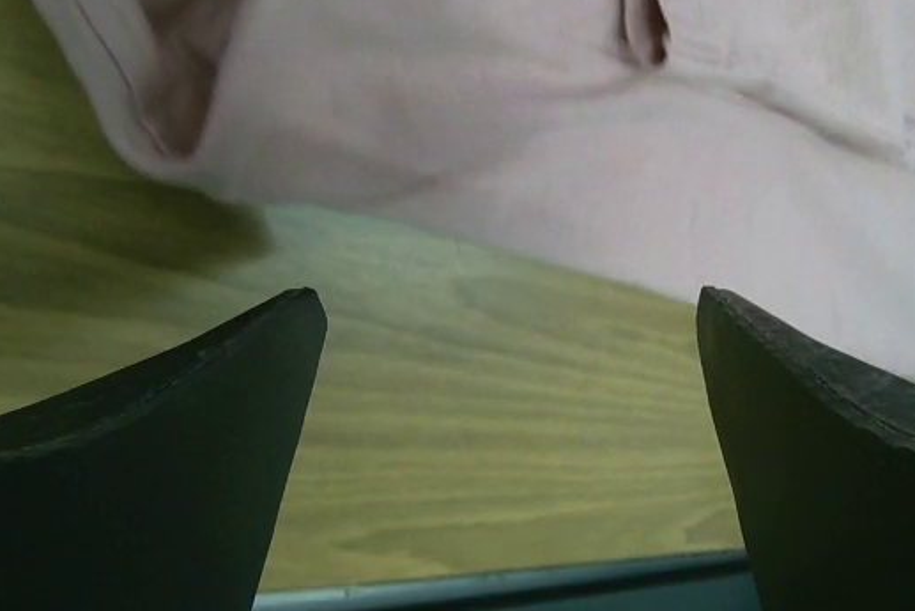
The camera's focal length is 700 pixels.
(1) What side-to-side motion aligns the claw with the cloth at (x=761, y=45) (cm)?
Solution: Right 8cm.
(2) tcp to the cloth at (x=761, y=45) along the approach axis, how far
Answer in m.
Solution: 0.10m.
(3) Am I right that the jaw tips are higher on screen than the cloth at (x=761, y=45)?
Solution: No.
